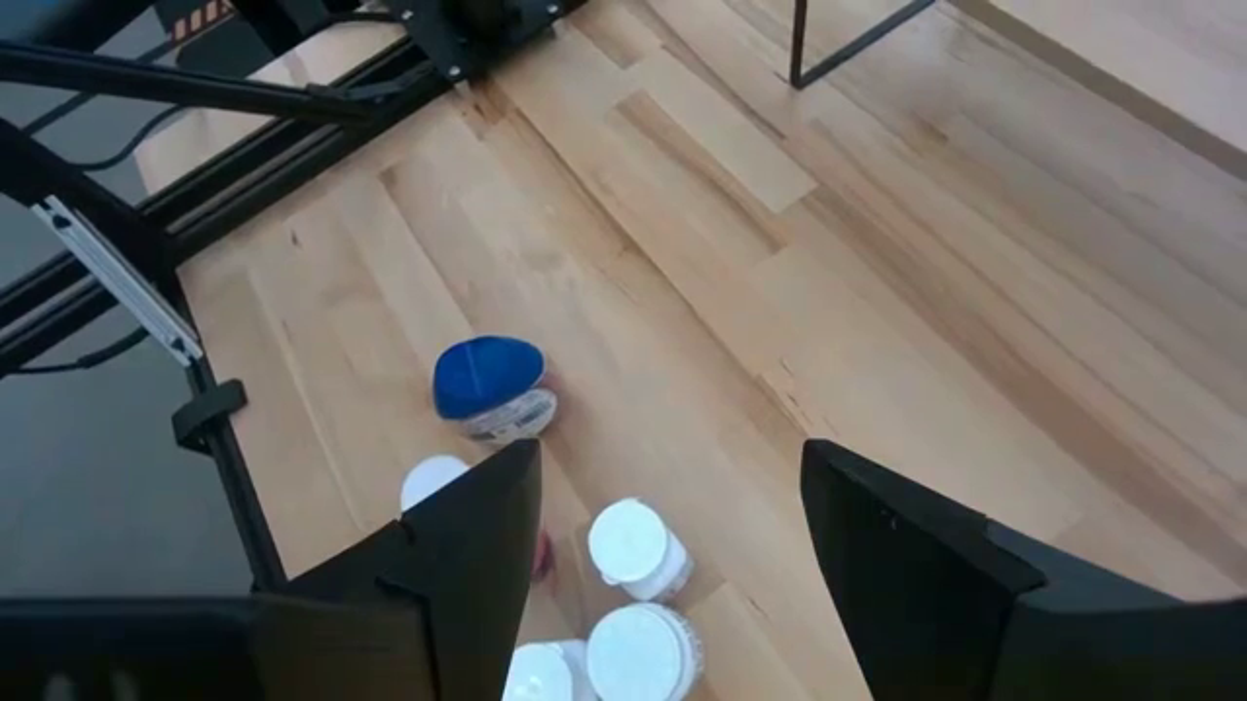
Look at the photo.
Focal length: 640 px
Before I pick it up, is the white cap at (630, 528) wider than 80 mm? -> No
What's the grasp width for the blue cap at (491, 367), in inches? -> 1.6 in
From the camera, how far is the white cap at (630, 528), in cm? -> 31.6 cm
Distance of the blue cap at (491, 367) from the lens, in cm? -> 35.8 cm
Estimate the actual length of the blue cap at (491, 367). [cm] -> 6.4 cm
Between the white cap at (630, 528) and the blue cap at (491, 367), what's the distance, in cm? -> 11.9 cm
